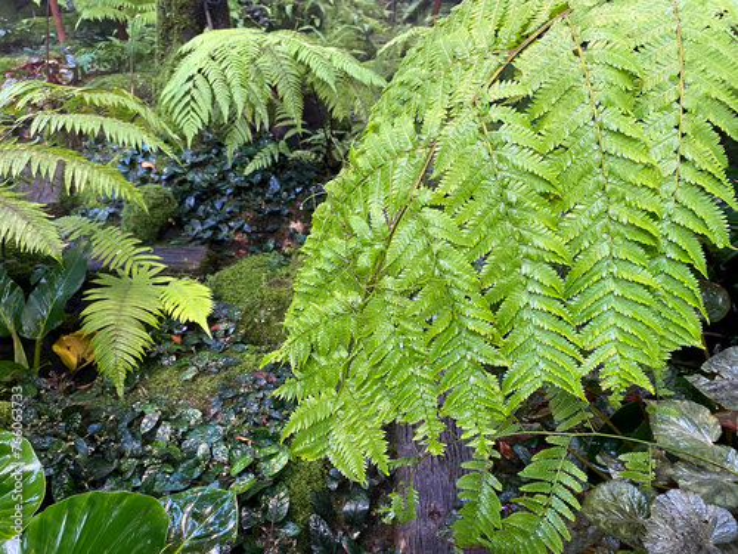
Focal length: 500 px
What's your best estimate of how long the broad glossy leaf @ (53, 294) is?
The actual length of the broad glossy leaf @ (53, 294) is close to 29cm.
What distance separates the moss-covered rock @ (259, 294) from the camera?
The distance from the camera to the moss-covered rock @ (259, 294) comes out to 159cm.
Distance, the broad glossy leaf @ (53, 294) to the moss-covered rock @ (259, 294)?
The distance of the broad glossy leaf @ (53, 294) from the moss-covered rock @ (259, 294) is about 55cm.
